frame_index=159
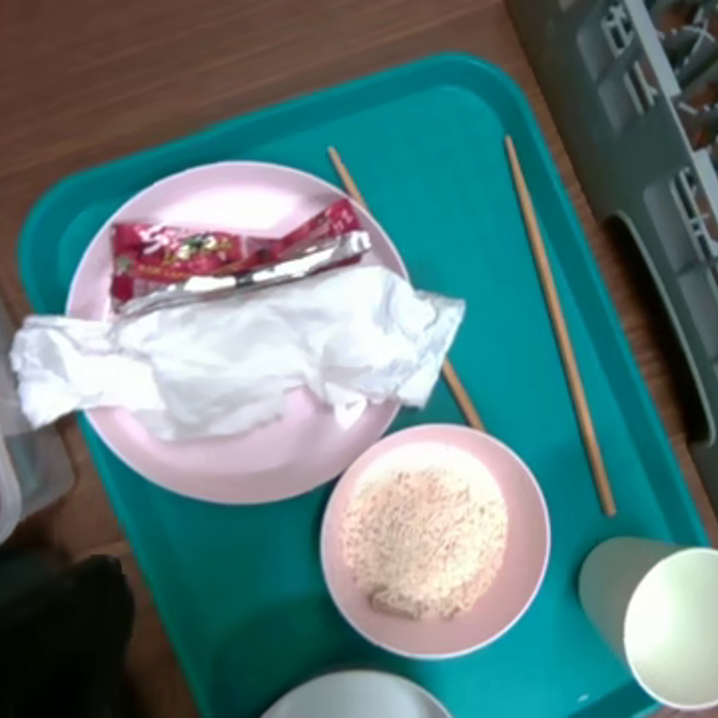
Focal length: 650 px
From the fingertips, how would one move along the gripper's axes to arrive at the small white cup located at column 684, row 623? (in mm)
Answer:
right: 120 millimeters, down: 183 millimeters, forward: 157 millimeters
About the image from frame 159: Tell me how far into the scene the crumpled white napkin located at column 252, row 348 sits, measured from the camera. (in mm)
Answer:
approximately 332 millimeters
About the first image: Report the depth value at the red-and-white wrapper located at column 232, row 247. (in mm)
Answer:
approximately 357 millimeters
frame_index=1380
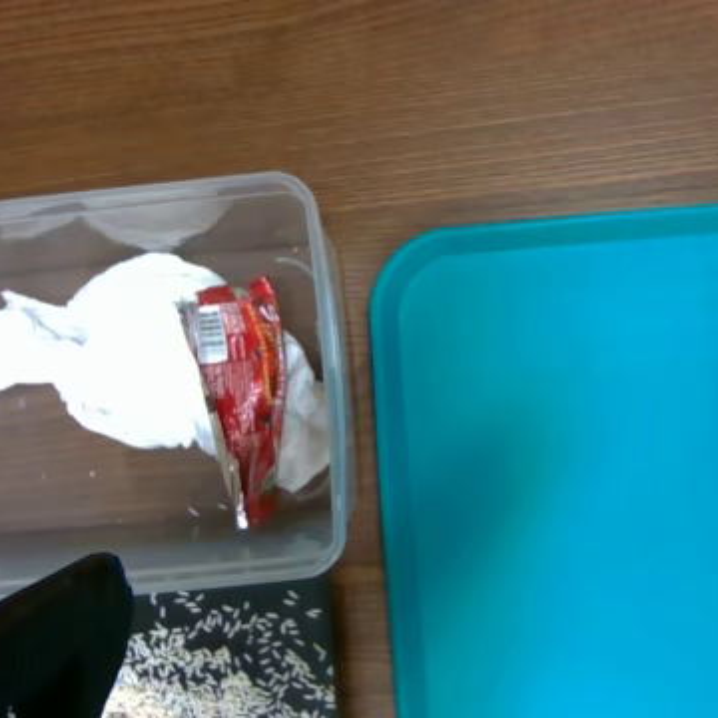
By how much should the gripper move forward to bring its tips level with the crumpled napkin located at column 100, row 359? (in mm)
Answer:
approximately 258 millimeters
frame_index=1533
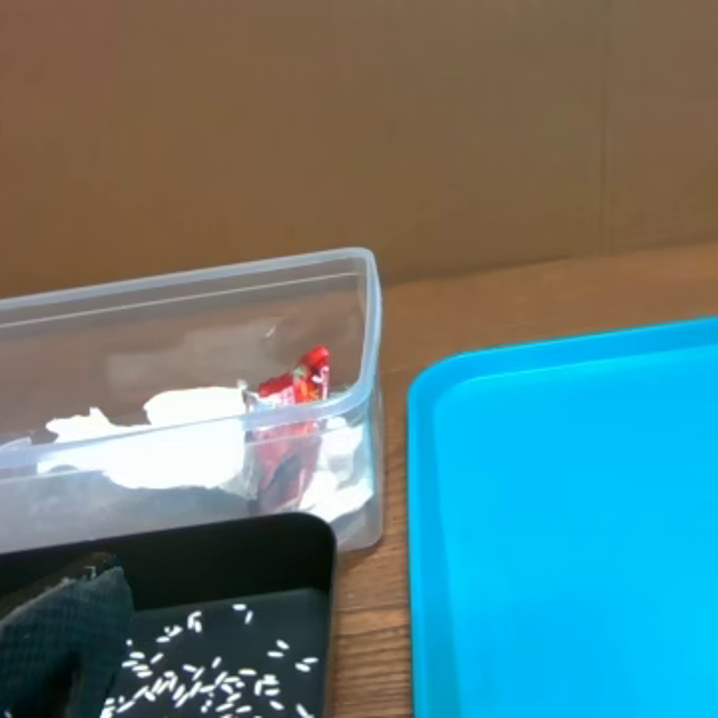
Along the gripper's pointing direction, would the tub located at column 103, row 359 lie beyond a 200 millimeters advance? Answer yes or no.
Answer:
yes
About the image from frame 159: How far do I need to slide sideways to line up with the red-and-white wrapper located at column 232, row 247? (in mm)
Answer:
left: 116 millimeters
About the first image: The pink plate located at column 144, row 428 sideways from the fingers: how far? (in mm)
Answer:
left: 159 millimeters
